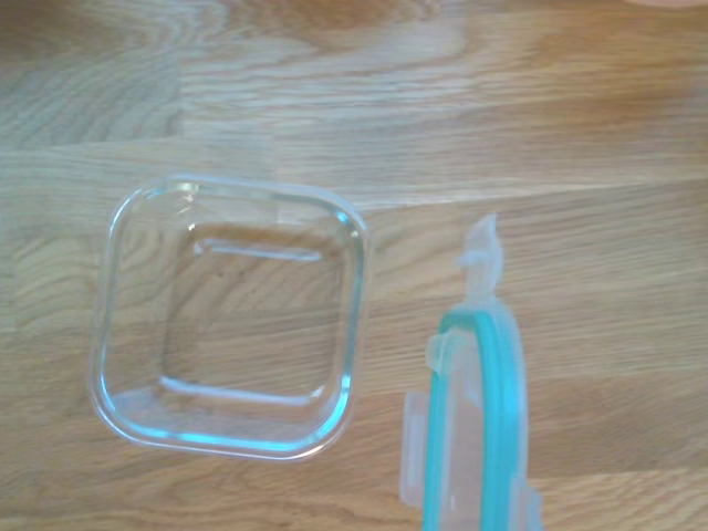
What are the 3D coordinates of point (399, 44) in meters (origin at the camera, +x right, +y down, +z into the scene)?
(0.020, -0.127, 0.376)

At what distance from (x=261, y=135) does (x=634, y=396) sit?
0.25 m

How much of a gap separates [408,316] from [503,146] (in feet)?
0.36

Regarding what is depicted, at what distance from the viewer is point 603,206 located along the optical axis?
0.37 meters

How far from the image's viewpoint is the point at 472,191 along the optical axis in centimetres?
36.9

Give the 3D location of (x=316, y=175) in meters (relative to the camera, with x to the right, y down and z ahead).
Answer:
(-0.026, -0.053, 0.373)

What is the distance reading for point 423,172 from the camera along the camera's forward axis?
371 millimetres

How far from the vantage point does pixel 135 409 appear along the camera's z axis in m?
0.37

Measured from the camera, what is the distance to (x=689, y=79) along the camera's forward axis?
37.0 cm

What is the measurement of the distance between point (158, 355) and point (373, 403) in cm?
12.2

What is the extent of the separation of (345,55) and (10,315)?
0.24 meters

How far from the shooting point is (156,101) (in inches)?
14.93

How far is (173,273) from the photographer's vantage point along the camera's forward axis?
373mm

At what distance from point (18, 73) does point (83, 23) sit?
0.05 metres

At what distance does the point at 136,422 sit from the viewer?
14.47 inches

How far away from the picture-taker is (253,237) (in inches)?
14.64

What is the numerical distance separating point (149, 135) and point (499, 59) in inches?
7.94

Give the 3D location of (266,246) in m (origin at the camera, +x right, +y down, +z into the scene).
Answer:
(-0.055, -0.013, 0.371)
